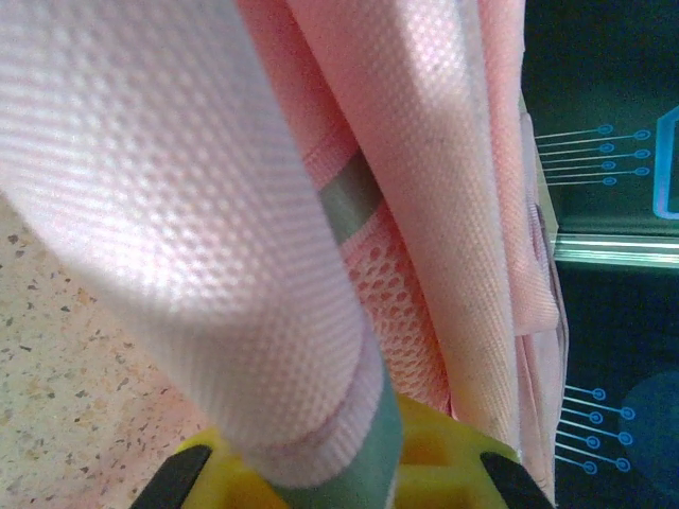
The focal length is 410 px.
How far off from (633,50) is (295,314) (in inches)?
21.68

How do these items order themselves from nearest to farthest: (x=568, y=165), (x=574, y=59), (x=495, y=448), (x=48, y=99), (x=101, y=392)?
(x=48, y=99)
(x=495, y=448)
(x=101, y=392)
(x=574, y=59)
(x=568, y=165)

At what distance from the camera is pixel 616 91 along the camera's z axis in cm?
48.5

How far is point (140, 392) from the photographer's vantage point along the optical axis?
0.503 ft

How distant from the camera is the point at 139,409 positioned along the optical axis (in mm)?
153

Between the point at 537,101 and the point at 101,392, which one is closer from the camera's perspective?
the point at 101,392

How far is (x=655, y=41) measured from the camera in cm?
42.4

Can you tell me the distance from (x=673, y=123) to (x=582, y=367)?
1.287ft

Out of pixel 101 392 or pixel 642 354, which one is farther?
pixel 642 354

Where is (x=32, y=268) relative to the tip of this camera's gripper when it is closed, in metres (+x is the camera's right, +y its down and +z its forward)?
(-0.095, -0.030, 0.031)

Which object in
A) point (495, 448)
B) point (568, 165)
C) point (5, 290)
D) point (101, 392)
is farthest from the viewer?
point (568, 165)

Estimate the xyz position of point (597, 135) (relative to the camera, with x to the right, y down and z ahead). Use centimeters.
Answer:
(34.9, -16.0, 55.1)

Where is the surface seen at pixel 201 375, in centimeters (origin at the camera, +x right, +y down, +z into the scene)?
(-1.7, 1.5, 5.0)

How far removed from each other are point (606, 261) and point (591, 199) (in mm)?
137

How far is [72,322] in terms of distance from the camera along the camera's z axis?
13.4cm

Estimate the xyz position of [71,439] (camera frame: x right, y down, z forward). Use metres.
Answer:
(-0.089, 0.062, 0.136)

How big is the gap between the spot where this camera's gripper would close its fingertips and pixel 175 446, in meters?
0.11

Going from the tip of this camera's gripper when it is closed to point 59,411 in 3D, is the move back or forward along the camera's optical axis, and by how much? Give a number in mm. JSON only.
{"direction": "forward", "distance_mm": 39}

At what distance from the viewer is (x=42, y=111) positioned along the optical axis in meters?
0.04

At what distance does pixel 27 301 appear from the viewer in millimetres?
124

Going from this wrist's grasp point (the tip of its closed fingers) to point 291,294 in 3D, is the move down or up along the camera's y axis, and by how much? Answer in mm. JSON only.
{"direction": "up", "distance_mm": 29}

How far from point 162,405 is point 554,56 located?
53.1 centimetres

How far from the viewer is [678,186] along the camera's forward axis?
58.0 cm

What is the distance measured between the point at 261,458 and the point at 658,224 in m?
0.81

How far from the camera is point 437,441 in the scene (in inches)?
2.64

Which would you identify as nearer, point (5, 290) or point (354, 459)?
point (354, 459)
